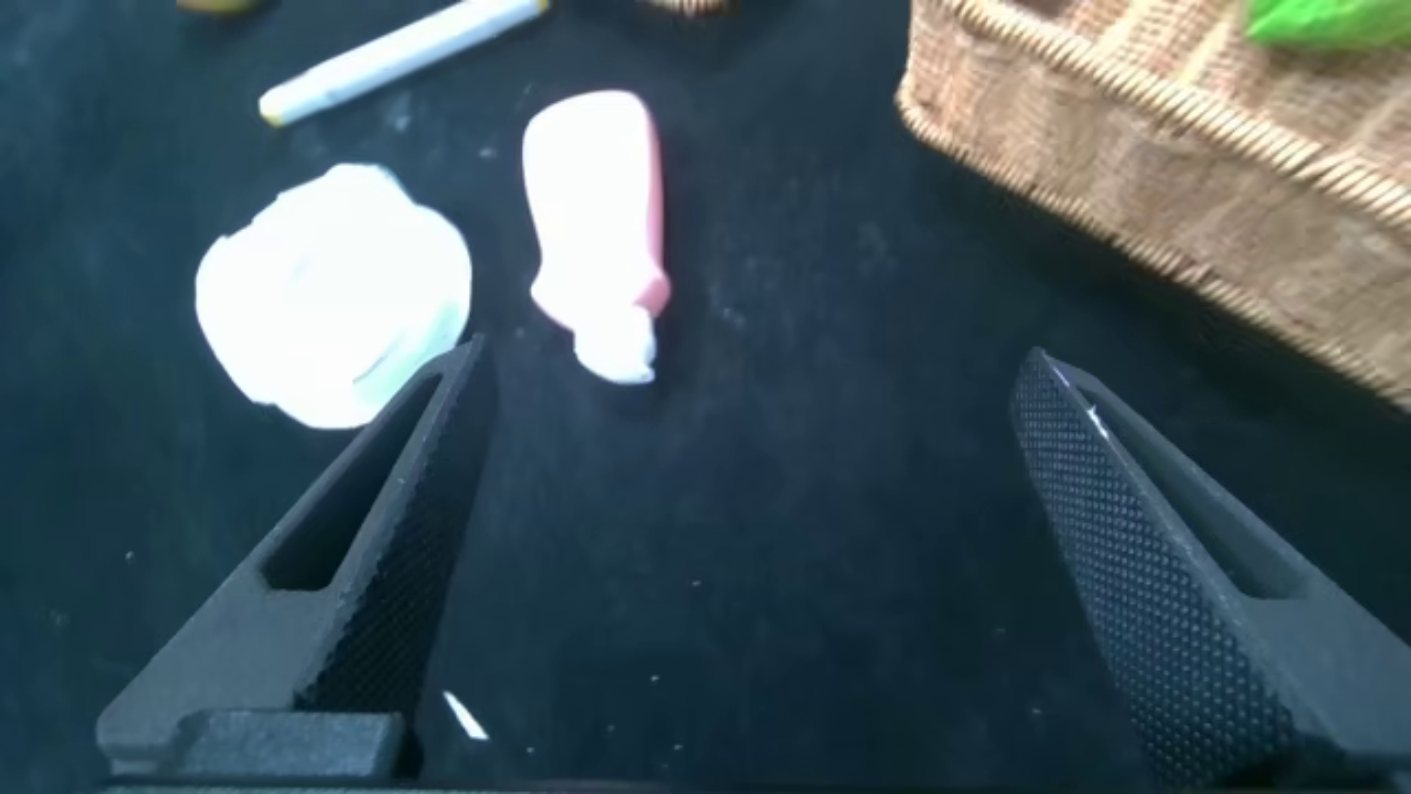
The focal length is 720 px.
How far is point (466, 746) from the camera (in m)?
0.237
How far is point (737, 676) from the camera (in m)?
0.227
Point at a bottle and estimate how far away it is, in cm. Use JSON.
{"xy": [600, 290], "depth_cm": 25.6}
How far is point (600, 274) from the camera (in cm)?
25.8
